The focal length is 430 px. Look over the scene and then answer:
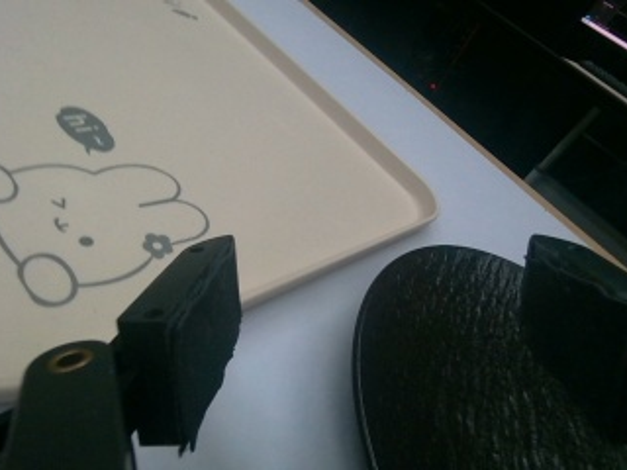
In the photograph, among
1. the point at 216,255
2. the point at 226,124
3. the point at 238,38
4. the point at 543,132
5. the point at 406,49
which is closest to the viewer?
the point at 216,255

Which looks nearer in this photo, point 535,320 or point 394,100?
point 535,320

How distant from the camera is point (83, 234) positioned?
0.501ft

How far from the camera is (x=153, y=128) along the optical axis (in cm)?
21.5

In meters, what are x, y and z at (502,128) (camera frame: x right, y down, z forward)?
(0.752, -0.425, 1.641)

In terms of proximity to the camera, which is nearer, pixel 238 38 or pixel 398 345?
pixel 398 345

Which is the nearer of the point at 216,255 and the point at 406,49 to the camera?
the point at 216,255

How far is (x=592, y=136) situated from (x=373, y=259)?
1.528 metres

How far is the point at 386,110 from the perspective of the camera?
0.402 metres

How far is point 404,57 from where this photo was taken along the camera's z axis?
172.1 cm

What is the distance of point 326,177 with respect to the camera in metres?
0.255

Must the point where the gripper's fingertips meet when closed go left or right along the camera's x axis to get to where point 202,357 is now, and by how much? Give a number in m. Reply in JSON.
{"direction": "left", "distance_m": 0.036}

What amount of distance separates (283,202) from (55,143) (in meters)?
0.099

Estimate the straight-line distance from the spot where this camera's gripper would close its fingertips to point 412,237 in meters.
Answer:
0.152

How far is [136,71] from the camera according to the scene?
246 mm

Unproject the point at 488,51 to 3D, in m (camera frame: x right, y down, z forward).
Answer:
(0.716, -0.748, 1.684)

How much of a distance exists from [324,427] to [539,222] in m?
0.319

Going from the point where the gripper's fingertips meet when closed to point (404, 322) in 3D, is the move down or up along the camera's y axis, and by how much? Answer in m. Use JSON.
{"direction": "down", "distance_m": 0.028}

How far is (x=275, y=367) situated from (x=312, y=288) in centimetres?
4.5

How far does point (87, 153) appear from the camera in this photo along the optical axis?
182mm

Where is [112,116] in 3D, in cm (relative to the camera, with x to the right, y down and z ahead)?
(-9.5, -5.6, 20.8)

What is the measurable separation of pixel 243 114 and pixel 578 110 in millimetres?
1544

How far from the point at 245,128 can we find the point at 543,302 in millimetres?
202

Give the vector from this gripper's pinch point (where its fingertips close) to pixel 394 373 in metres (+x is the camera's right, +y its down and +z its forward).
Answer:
(0.012, 0.042, 0.037)

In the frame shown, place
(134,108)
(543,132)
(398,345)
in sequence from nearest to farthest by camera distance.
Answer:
(398,345) < (134,108) < (543,132)

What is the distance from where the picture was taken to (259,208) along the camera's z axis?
0.205m

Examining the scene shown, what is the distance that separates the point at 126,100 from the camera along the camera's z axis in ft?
0.729
